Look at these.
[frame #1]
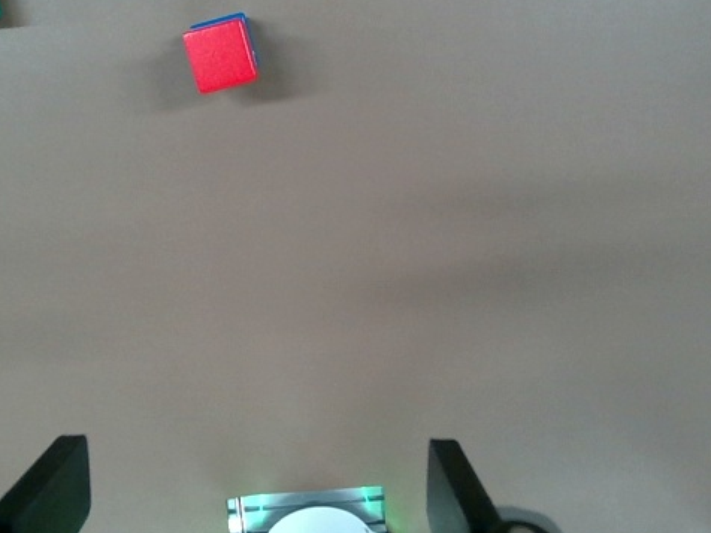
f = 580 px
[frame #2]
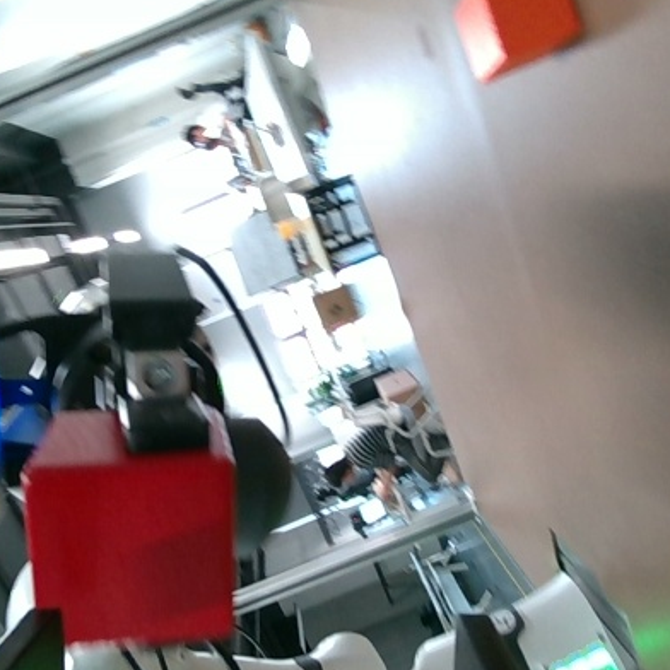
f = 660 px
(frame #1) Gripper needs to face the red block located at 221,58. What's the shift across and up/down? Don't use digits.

left five centimetres and up eighteen centimetres

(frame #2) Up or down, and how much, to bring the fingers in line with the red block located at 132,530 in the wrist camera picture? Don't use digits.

up one centimetre

